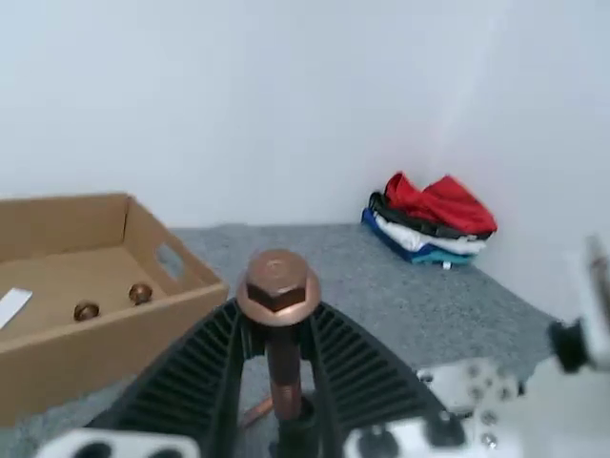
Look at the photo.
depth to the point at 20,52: 0.397 meters
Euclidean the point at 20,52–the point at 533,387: 0.474 meters
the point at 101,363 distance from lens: 0.311 meters
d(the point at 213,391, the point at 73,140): 0.450 meters
